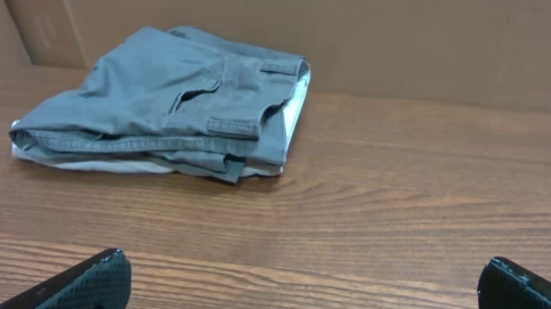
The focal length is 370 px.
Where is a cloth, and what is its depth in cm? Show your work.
Pixel: (184, 105)
Edges: (62, 93), (299, 110)
Apparent size = √((299 - 62)² + (110 - 93)²) = 238 px
Physical size ≈ 26.9 cm
Depth = focal length · physical size / apparent size = 370 · 26.9 / 238 = 41.8 cm
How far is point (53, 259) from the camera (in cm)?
29.2
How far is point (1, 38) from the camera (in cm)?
59.2
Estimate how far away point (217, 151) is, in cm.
34.6
